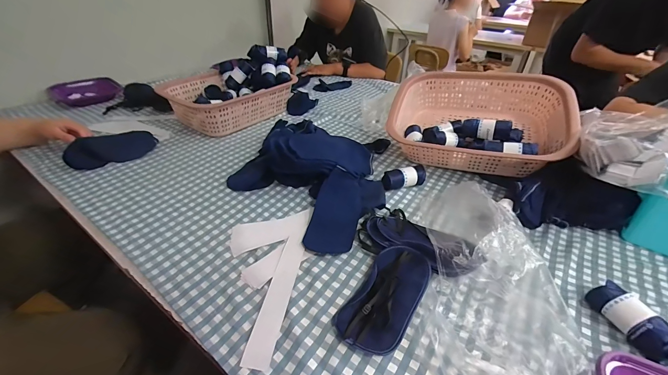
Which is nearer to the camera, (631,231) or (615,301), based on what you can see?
(615,301)

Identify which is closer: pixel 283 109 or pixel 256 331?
pixel 256 331

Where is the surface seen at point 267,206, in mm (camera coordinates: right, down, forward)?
(-133, 38, 588)

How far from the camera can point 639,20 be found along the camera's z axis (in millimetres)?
1254

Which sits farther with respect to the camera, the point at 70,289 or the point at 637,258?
the point at 70,289

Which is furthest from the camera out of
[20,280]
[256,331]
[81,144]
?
[20,280]

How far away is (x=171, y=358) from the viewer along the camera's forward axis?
0.983 metres

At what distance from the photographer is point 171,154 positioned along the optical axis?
0.751 metres

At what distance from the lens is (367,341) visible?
367 mm

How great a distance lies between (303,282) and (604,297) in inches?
16.69

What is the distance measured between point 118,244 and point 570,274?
0.749 metres

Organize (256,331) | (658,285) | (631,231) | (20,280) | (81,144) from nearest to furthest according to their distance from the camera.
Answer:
(256,331), (658,285), (631,231), (81,144), (20,280)

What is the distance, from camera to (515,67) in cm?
239.5

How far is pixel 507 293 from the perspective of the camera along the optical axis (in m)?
0.425

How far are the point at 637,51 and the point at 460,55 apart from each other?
114.9 cm

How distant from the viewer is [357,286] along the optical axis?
0.442m

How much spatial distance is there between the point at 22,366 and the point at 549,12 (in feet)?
10.206

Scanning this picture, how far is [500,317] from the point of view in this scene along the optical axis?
40.8cm

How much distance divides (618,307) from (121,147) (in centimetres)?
97.5

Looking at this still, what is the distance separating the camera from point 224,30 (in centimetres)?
143.1

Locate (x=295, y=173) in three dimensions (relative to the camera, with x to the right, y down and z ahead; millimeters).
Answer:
(-76, -28, 577)

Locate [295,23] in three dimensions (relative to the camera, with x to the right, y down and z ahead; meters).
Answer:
(-0.217, -0.924, 1.662)

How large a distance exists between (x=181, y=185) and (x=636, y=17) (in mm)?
1868
